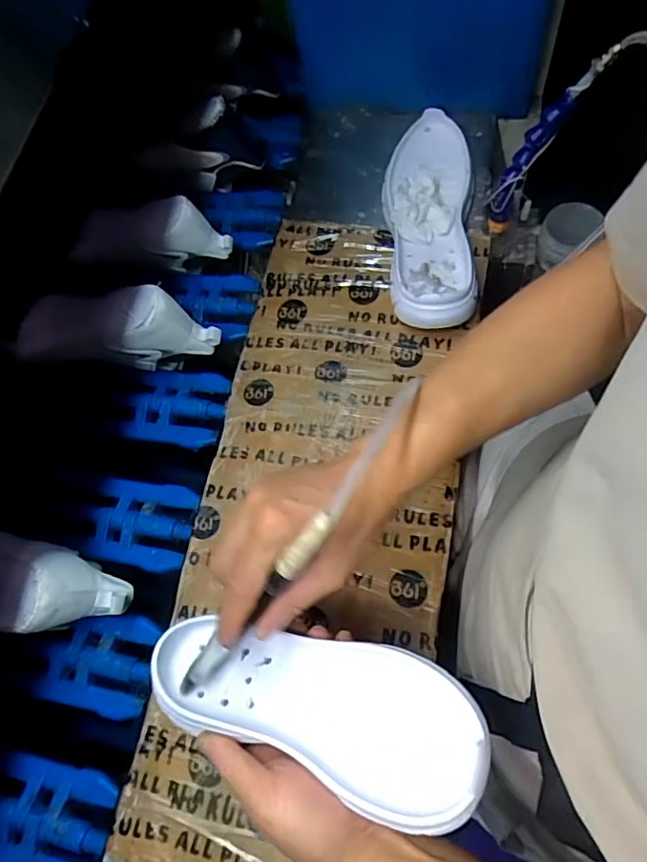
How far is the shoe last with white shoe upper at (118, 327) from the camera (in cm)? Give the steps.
Edges: (18, 331), (220, 331)
True size ≈ 23.4 cm
Size in pixels = 220 − 18 = 202 px
Focal length ≈ 540 px
Depth = focal length × true size ÷ size in pixels = 540 × 23.4 ÷ 202 = 62.6 cm
